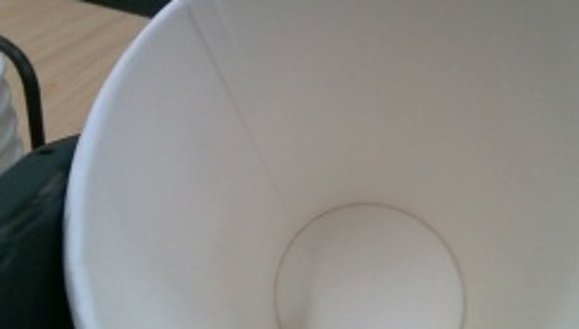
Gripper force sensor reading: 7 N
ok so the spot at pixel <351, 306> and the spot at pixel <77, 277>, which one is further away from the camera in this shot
The spot at pixel <351, 306>.

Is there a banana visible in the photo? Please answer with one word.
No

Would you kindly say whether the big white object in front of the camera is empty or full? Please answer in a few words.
It is empty

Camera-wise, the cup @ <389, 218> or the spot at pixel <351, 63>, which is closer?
The spot at pixel <351, 63>.

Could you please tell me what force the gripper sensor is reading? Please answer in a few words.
7 N

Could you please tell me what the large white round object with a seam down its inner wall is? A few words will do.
A paper cup

